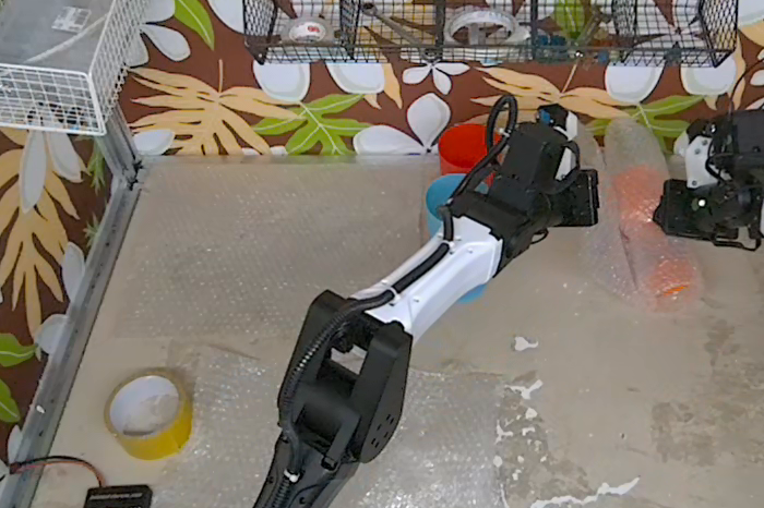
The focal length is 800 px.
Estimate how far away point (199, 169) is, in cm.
122.8
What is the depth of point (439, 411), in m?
0.957
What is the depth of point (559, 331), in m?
1.037
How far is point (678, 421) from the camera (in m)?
0.959
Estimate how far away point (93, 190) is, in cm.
119.4
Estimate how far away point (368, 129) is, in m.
1.229
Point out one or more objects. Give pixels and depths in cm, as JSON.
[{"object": "white wire basket", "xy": [39, 22], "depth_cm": 87.5}, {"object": "white tape roll in basket", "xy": [479, 15], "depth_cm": 100.0}]
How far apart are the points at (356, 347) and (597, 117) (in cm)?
64.8
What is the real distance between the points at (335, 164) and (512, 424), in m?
0.521
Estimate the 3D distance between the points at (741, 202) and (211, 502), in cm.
65.8
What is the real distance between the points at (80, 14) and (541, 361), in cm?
67.3
